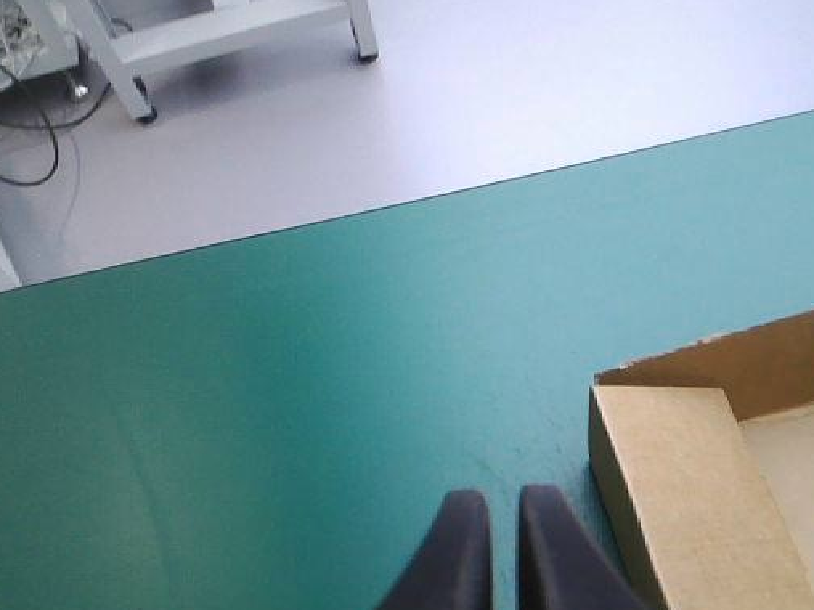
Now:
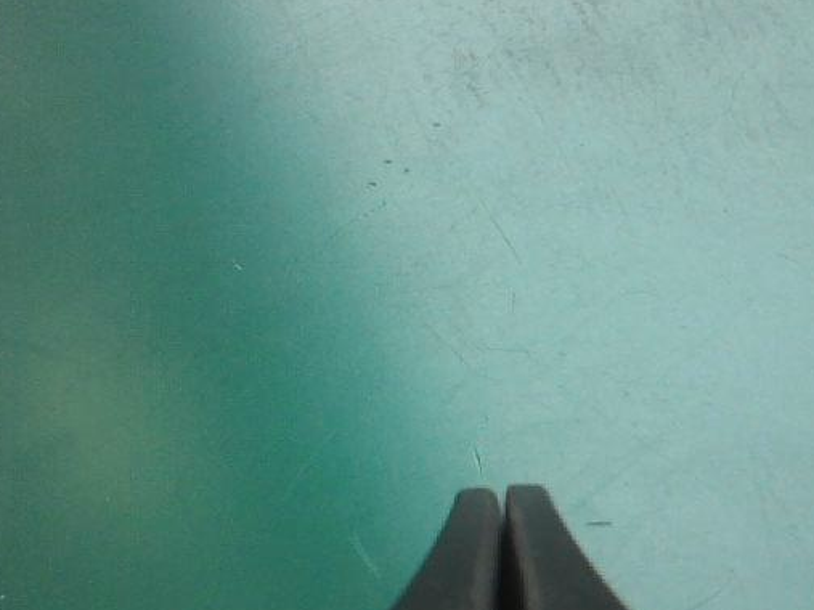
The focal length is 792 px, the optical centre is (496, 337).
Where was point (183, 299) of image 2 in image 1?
out of view
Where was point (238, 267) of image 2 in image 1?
out of view
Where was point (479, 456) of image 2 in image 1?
out of view
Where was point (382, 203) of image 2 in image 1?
out of view
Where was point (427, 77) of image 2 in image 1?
out of view
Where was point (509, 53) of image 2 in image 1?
out of view
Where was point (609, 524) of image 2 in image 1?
out of view
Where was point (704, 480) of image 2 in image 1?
out of view
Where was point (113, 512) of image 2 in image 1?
out of view
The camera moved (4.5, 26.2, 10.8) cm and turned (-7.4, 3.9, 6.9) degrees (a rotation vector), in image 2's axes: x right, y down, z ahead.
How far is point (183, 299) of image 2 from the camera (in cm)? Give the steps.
Match in image 1: out of view, so can't triangulate
Depth: about 33.9 cm
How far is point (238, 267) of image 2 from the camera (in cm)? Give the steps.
Match in image 1: out of view, so can't triangulate
Depth: about 34.4 cm
